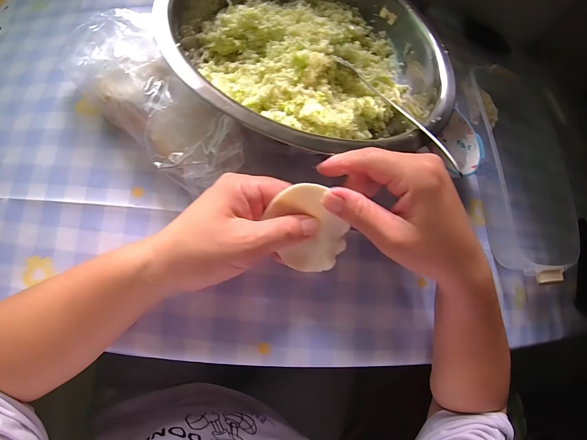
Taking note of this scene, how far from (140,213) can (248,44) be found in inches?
8.04

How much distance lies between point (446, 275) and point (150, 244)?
20.3 centimetres

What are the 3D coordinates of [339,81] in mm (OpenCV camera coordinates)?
(55, -147, 339)

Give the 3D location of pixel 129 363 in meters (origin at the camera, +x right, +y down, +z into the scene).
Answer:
(-0.228, 0.205, 0.408)

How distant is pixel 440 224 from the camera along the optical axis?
7.93 inches

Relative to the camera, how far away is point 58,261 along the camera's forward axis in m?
0.242

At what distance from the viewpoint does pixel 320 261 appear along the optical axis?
0.250m

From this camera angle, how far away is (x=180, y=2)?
30.1 cm

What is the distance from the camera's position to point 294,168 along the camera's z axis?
1.025 feet

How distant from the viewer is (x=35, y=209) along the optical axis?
24.5 cm

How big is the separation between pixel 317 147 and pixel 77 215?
21.3 centimetres

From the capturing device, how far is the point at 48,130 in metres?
0.266

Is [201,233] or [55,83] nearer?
[201,233]

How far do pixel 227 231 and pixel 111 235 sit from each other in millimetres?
126

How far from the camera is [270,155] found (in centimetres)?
29.7

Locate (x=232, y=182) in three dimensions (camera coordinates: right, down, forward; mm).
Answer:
(-41, -25, 225)

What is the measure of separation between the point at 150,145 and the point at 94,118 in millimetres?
94

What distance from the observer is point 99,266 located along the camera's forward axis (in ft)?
0.647

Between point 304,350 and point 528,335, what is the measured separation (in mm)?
332
